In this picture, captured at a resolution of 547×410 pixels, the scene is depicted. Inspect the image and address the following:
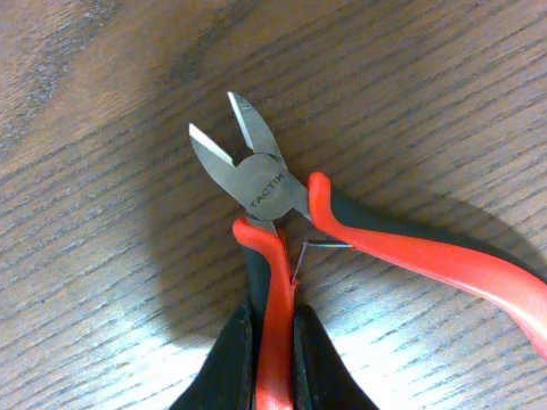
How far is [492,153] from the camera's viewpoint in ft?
0.293

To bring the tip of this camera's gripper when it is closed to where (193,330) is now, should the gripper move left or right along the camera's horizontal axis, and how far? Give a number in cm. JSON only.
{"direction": "left", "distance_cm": 2.0}

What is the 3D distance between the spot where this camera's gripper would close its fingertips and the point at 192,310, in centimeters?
2.1

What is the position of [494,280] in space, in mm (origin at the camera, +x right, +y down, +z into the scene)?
(52, 18, 88)

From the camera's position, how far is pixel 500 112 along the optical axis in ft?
0.287

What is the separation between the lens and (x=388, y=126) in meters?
0.088

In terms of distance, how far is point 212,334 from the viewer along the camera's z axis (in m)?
0.099

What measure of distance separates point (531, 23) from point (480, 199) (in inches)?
1.63

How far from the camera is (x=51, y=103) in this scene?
0.088 metres

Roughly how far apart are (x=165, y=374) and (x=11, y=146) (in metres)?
0.072

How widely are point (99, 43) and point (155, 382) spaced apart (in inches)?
3.50

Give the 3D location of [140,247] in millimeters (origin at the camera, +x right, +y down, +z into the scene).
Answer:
(-34, 11, 95)

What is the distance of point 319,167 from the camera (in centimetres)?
9.0

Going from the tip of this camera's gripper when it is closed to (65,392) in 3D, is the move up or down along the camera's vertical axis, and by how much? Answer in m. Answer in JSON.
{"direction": "down", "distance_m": 0.019}

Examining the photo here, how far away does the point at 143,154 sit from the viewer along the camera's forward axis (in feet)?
0.296

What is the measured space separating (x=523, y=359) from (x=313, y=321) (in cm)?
6.3

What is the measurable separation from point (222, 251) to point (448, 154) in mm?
60

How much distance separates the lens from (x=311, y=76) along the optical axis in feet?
0.283

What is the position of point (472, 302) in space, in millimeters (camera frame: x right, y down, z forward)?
(52, 25, 96)

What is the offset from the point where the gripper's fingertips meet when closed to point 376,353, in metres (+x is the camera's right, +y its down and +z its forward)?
(0.029, 0.005, 0.004)

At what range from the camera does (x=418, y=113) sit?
0.288 ft
